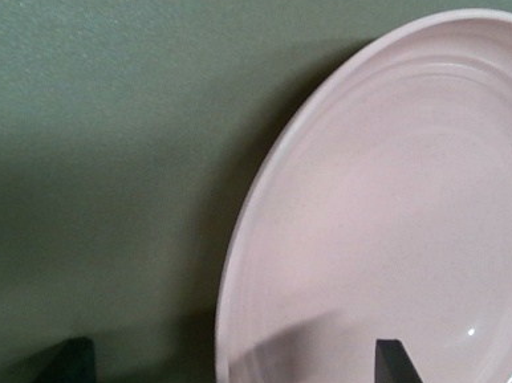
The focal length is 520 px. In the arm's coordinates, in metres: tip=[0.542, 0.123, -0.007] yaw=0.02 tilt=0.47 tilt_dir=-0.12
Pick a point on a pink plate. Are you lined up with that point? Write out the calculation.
Pink plate: pixel (439, 207)
Going straight down, the gripper lands at: (235, 355)
Error right in the picture ≈ 0.088 m
Error up in the picture ≈ 0.037 m
Picture right, in the arm's axes = (cos(yaw), sin(yaw)) = (cos(0.02), sin(0.02)) = (1.000, 0.020)
Picture up, in the arm's axes = (-sin(yaw), cos(yaw)) = (-0.020, 1.000)
Move = error right × picture right + error up × picture up = 0.088 × (1.000, 0.020) + 0.037 × (-0.020, 1.000) = (0.087, 0.039) m
Goal = tip + move = (0.542, 0.123) + (0.087, 0.039) = (0.629, 0.162) m
Length of the move = √(0.087² + 0.039²) = 0.095 m
Lined up (within 0.02 m)? 0.095 ≥ 0.02, so no
